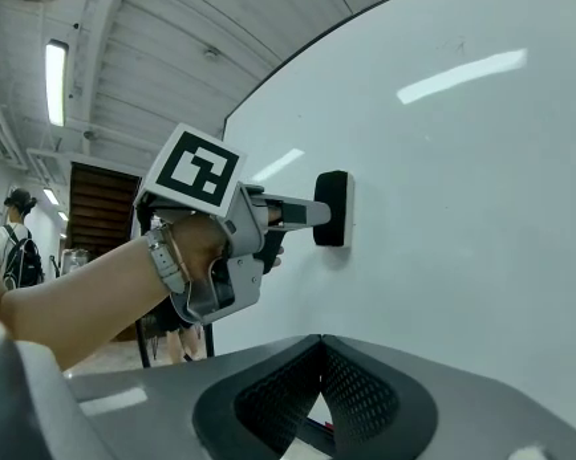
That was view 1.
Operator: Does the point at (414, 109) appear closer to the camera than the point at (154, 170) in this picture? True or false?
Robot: False
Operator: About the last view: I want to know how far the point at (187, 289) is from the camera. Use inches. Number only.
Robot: 8.2
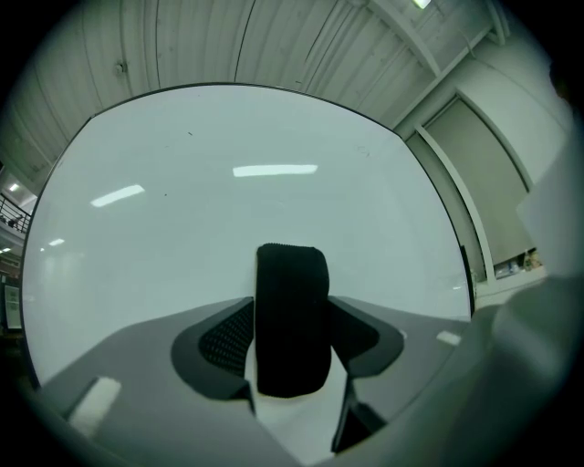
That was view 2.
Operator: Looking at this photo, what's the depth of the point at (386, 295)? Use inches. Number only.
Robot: 5.4
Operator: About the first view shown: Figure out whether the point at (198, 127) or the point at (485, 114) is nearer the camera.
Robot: point at (485, 114)
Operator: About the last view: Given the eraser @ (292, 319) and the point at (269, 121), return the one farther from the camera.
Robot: point at (269, 121)
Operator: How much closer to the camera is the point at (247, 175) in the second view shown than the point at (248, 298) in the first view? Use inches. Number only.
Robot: 2.5
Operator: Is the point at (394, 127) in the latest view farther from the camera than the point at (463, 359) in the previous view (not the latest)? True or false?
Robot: True
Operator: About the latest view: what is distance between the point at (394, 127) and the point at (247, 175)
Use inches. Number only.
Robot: 92.0
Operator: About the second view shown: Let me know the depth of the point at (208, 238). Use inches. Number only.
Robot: 4.0
